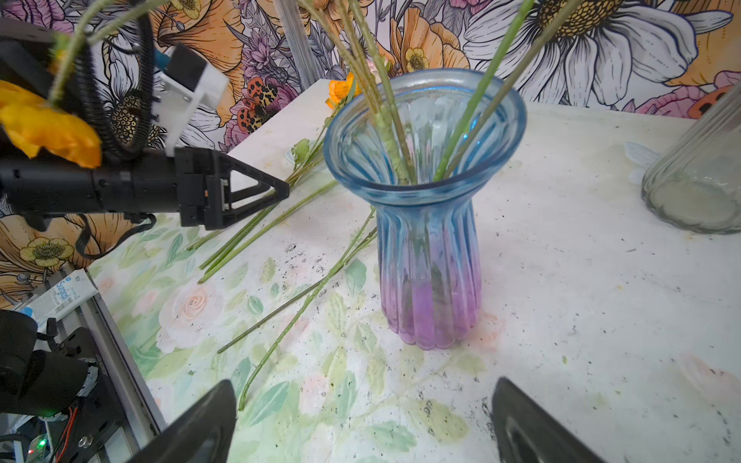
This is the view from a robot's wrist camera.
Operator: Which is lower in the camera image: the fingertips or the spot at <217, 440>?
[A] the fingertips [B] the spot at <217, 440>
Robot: [B] the spot at <217, 440>
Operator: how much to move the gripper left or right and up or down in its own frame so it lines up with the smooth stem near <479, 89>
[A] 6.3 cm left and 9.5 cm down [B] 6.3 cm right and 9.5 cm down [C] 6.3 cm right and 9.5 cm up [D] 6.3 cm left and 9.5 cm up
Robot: [C] 6.3 cm right and 9.5 cm up
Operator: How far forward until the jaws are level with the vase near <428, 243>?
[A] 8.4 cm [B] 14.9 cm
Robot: [A] 8.4 cm
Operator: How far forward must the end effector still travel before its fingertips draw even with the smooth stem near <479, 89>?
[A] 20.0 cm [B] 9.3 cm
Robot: [B] 9.3 cm
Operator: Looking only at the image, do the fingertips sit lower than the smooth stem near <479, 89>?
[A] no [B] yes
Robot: [B] yes
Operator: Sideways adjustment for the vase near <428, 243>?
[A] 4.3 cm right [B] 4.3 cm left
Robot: [A] 4.3 cm right
